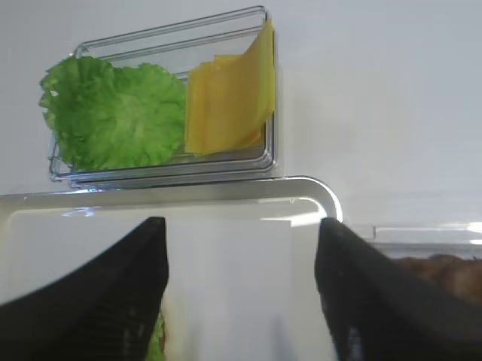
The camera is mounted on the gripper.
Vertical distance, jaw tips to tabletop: 179mm.
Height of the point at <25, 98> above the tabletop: 0mm.
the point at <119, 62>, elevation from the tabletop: 39mm.
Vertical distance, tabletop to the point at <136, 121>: 32mm.
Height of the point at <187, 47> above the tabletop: 37mm.
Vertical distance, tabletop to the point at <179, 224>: 0mm.
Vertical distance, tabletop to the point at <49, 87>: 88mm.
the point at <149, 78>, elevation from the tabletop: 32mm.
